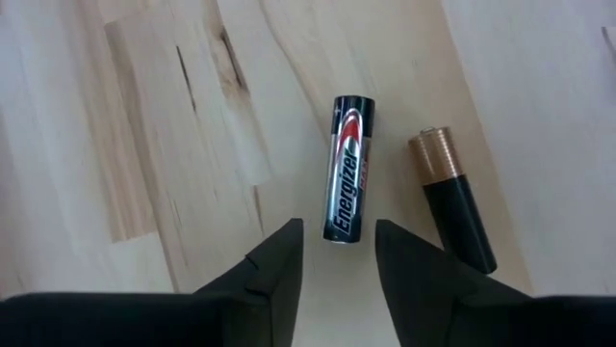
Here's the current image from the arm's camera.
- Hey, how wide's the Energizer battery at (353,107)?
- In reality, the Energizer battery at (353,107) is 0.013 m wide.
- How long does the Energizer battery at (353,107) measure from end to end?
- The overall length of the Energizer battery at (353,107) works out to 0.049 m.
